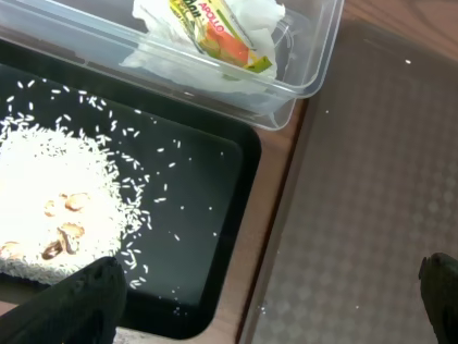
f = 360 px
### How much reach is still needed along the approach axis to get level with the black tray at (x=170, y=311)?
roughly 0.144 meters

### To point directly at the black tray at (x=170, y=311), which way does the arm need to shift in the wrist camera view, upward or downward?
down

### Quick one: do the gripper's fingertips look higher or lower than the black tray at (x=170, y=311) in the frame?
higher

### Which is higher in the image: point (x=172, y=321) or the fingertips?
the fingertips

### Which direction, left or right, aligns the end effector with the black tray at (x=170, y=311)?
left

